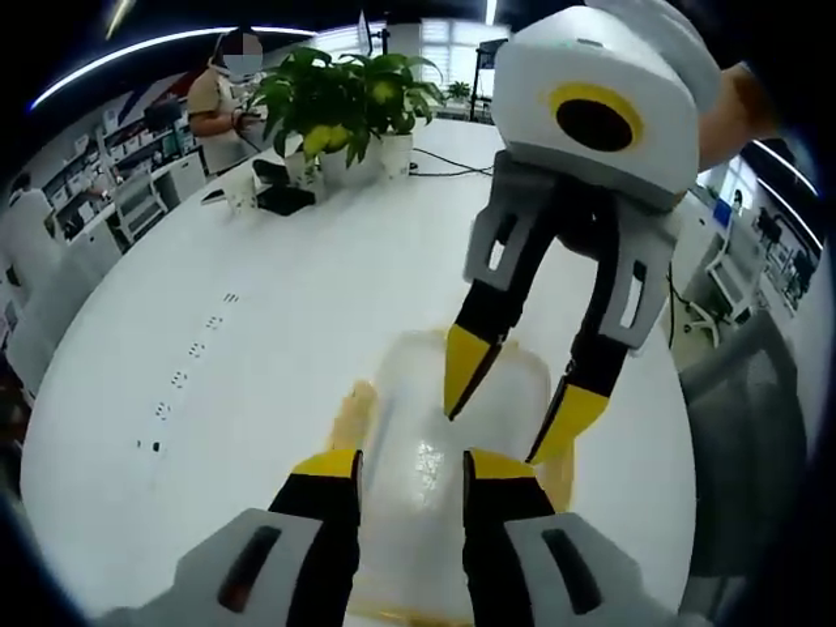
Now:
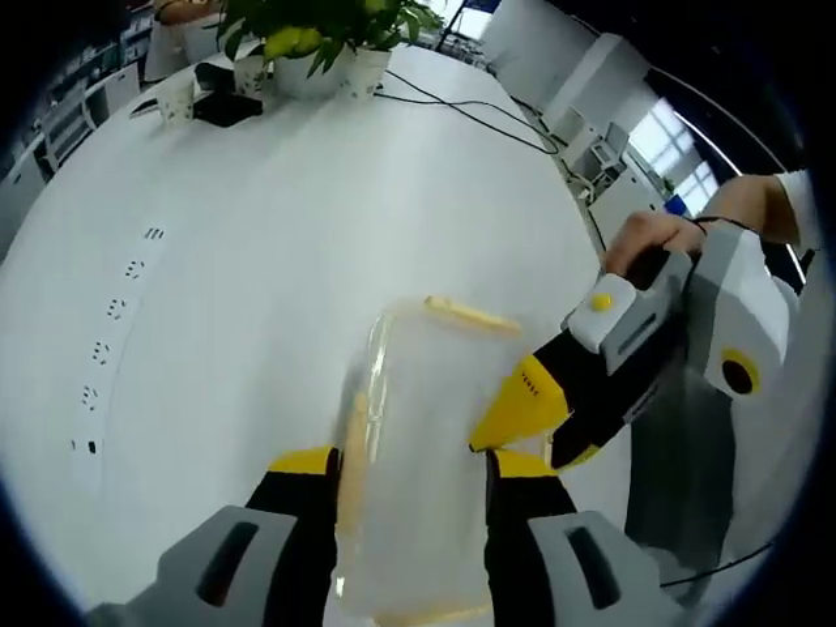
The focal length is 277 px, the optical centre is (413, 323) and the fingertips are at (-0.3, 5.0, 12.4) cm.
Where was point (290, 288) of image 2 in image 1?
[336, 333]
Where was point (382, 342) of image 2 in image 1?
[391, 364]
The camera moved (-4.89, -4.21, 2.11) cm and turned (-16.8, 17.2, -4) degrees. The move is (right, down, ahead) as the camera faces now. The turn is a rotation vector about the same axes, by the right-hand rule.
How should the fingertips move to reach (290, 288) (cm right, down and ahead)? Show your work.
Match in image 1: (336, 333)
Lens distortion: too large to triangulate
Depth ≈ 20.0 cm
Right of the camera ≈ -9.5 cm
Down from the camera ≈ -2.8 cm
Offset = (right, down, depth) − fingertips = (-9.5, -2.8, 20.0) − (-0.3, 5.0, 12.4) = (-9.2, -7.8, 7.6) cm
Between the fingers? no
